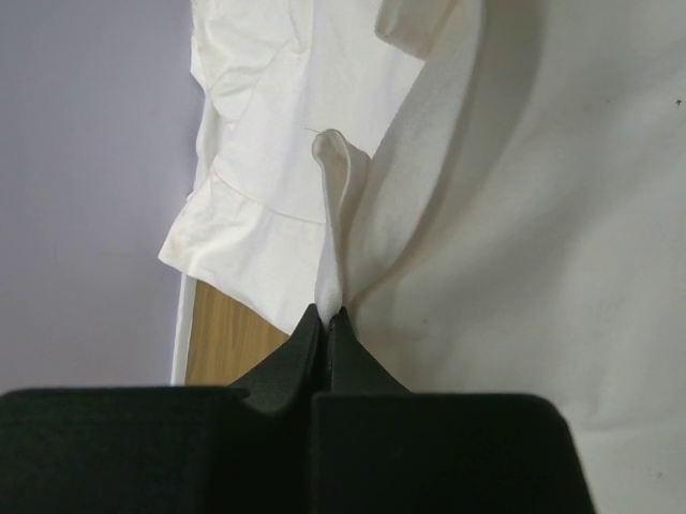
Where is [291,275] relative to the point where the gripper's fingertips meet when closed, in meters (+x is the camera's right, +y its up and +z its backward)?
(-0.030, 0.010, -0.134)

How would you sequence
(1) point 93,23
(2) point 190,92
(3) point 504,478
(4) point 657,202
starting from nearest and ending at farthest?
(3) point 504,478 → (4) point 657,202 → (1) point 93,23 → (2) point 190,92

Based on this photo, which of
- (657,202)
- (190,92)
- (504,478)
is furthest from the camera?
(190,92)

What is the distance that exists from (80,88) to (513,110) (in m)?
0.313

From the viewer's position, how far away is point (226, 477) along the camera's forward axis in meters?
0.037

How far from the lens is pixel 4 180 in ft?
0.973

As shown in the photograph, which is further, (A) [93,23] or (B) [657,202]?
(A) [93,23]

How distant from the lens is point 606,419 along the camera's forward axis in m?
0.163

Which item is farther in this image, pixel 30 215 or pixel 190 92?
pixel 190 92

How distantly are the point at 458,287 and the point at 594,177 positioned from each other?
6.8 centimetres

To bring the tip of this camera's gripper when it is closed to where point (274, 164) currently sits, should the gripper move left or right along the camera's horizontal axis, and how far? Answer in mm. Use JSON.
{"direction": "left", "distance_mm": 45}

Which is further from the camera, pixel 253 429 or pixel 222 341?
pixel 222 341

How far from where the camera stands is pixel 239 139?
1.093ft

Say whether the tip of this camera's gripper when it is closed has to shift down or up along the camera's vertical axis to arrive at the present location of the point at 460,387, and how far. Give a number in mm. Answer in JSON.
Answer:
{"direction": "down", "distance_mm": 37}

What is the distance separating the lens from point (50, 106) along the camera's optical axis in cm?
30.3

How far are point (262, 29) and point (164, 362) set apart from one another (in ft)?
1.079

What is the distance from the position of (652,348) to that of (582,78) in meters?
0.106

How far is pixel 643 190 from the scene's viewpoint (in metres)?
0.154

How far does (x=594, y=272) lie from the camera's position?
0.542ft

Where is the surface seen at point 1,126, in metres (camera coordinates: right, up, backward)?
(-0.238, 0.094, -0.287)

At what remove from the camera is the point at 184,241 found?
0.369 metres

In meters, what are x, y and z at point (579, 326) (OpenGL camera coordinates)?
(0.094, -0.026, -0.168)

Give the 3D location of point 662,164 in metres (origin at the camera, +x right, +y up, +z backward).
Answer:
(0.115, 0.035, -0.150)

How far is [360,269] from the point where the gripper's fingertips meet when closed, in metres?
0.021

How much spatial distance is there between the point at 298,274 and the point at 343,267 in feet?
0.441

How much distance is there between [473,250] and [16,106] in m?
0.322

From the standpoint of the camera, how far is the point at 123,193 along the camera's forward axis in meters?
0.358
